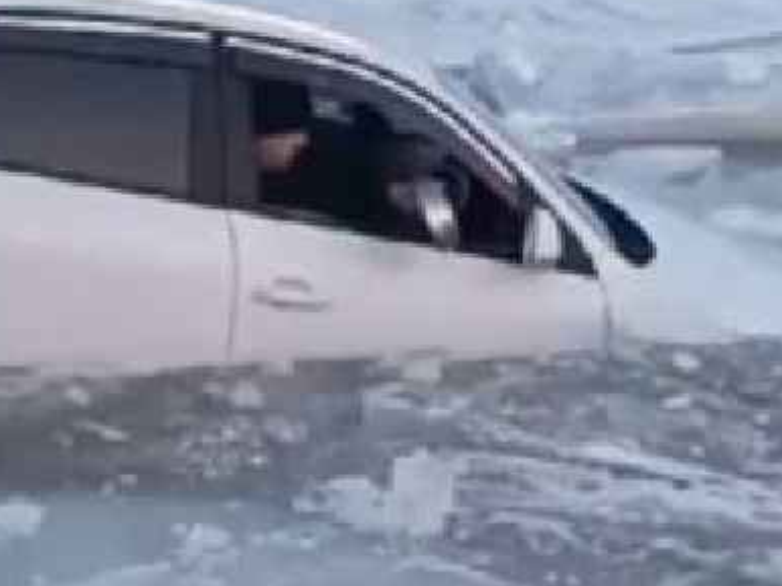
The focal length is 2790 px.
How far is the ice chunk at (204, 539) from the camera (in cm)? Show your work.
Edges: (178, 545), (232, 538)
Real span ≈ 12.0 cm
Span in the image = √((232 − 178)² + (545 − 538)²) = 54 px
Depth = focal length × real span ÷ span in the image = 2790 × 12.0 ÷ 54 = 620.0 cm
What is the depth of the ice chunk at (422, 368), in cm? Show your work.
Edges: (400, 370), (444, 370)
Real span ≈ 11.0 cm
Span in the image = 444 − 400 = 44 px
Depth = focal length × real span ÷ span in the image = 2790 × 11.0 ÷ 44 = 697.5 cm
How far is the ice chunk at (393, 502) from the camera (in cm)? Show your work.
Edges: (299, 500), (450, 515)
Real span ≈ 35.3 cm
Span in the image = √((450 − 299)² + (515 − 500)²) = 152 px
Depth = focal length × real span ÷ span in the image = 2790 × 35.3 ÷ 152 = 647.9 cm
